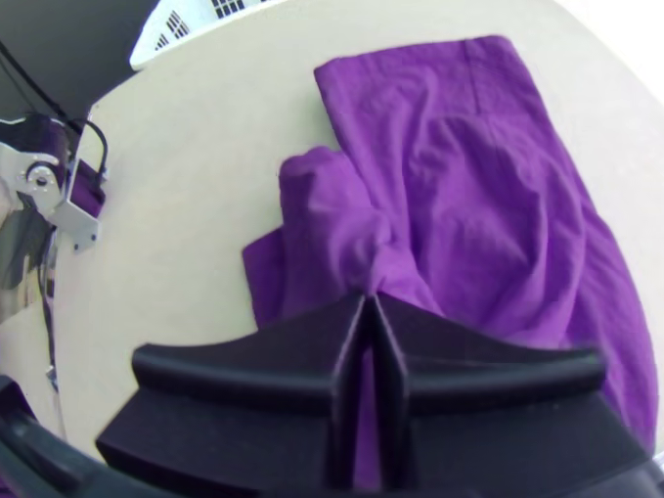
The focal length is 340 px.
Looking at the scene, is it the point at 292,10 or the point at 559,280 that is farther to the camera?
the point at 292,10

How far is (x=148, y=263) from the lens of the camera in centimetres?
28.8

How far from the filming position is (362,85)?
0.268 metres

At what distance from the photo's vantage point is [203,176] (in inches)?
12.08

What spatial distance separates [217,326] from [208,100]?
0.261 metres

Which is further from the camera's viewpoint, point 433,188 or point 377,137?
point 377,137

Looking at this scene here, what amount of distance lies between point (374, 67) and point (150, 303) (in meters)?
0.296

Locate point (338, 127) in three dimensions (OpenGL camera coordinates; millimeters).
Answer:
(4, 94, -249)

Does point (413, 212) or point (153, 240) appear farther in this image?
point (153, 240)

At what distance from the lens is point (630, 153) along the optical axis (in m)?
0.203

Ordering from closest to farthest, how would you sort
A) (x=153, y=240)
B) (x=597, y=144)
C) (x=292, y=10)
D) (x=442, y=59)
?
(x=597, y=144), (x=442, y=59), (x=153, y=240), (x=292, y=10)

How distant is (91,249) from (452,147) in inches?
15.48

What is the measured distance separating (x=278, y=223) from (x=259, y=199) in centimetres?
3.1

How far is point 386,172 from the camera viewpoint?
22.8 centimetres

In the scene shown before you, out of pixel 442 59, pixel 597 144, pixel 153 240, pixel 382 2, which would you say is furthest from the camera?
pixel 382 2

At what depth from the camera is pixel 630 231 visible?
0.186m

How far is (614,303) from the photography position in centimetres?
15.9

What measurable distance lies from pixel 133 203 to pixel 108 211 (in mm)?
48

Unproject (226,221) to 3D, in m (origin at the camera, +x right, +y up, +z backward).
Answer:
(-0.092, 0.022, -0.281)

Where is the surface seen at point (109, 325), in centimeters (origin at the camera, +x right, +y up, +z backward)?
(-22.6, -8.2, -27.8)

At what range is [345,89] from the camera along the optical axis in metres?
0.267

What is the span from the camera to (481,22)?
300mm

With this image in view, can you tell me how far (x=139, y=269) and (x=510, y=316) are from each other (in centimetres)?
31.2
